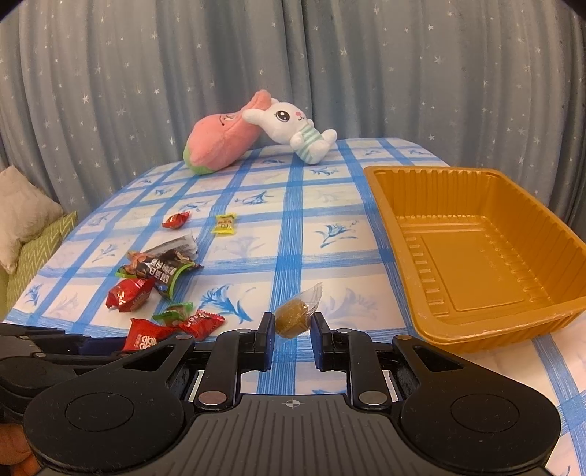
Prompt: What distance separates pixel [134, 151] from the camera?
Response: Approximately 80 cm

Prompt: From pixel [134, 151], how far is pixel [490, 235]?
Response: Approximately 101 cm

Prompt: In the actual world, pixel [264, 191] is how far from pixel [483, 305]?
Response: Approximately 37 cm

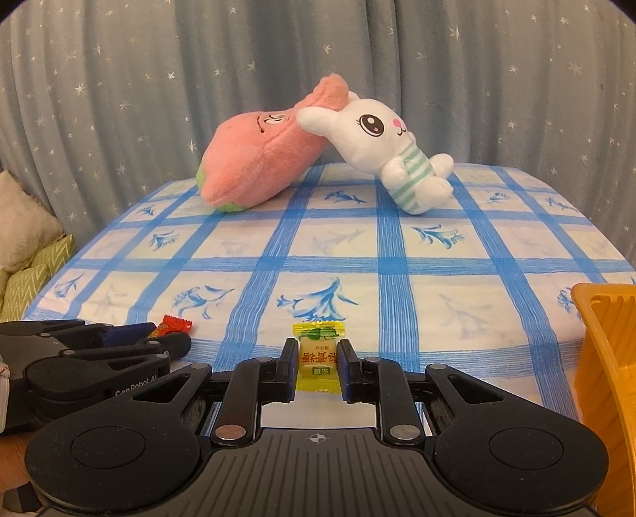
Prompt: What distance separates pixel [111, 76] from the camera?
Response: Approximately 47 cm

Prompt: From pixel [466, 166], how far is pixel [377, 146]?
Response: Approximately 30 cm

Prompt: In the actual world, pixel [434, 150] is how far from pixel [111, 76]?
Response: Approximately 77 cm

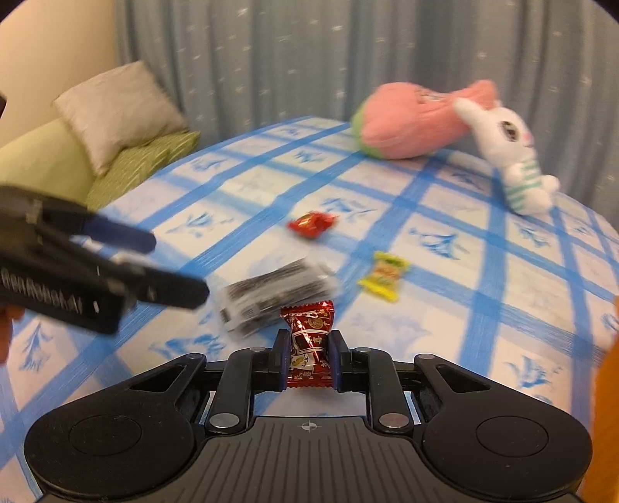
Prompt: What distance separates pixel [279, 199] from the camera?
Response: Approximately 33 cm

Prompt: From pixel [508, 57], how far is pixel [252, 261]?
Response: Approximately 59 cm

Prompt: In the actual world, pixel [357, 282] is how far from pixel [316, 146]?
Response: Approximately 33 cm

